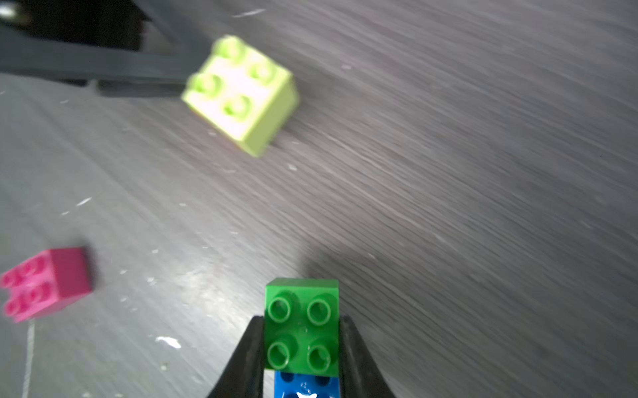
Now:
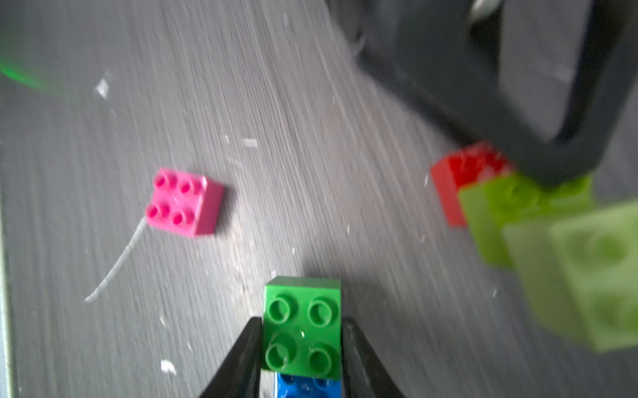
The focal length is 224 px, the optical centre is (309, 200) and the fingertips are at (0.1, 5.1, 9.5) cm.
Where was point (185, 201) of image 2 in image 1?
[38, 279]
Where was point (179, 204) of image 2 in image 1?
[34, 284]
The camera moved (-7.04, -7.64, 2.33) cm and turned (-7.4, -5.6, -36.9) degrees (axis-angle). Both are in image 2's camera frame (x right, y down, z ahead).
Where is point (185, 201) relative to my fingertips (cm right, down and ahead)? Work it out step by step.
Match in image 1: (38, 279)
Lens distortion: small
Without the rotation = (38, 279) rotated by (7.4, 5.6, 36.9) degrees = (97, 90)
Disparity in y = 90 − 201 = -111 px
Pixels from centre = 90 − 200 = -110 px
Depth = (focal length × move down − pixels from centre × move ahead) / disparity = (224 × (-7.64) − (-110) × 2.33) / (-111) = (-1711.36 − (-256.3)) / (-111) = -1455.06 / (-111) = 13.1 cm
Right of the camera = (x − centre x) × depth / focal length = (185 − 309) × 13.1 / 224 = -7.3 cm
Down from the camera = (y − centre y) × depth / focal length = (201 − 200) × 13.1 / 224 = 0.1 cm
From the fingertips = (right, down, depth) − fingertips = (-7.3, 0.1, 13.1) − (0.1, 5.1, 9.5) = (-7.4, -5.0, 3.6) cm
Would the fingertips close on that exact spot? no
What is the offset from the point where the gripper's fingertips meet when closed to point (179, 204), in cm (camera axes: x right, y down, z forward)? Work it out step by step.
Match in image 1: (34, 284)
Lens distortion: small
Without the rotation = (34, 284) rotated by (7.4, 5.6, 36.9) degrees = (93, 92)
Disparity in y = 92 − 204 = -112 px
Pixels from centre = 92 − 200 = -108 px
Depth = (focal length × move down − pixels from centre × move ahead) / disparity = (224 × (-7.64) − (-108) × 2.33) / (-112) = (-1711.36 − (-251.64)) / (-112) = -1459.72 / (-112) = 13.0 cm
Right of the camera = (x − centre x) × depth / focal length = (179 − 309) × 13.0 / 224 = -7.5 cm
Down from the camera = (y − centre y) × depth / focal length = (204 − 200) × 13.0 / 224 = 0.2 cm
From the fingertips = (right, down, depth) − fingertips = (-7.5, 0.2, 13.0) − (0.1, 5.1, 9.5) = (-7.6, -4.9, 3.5) cm
Would the fingertips close on that exact spot? no
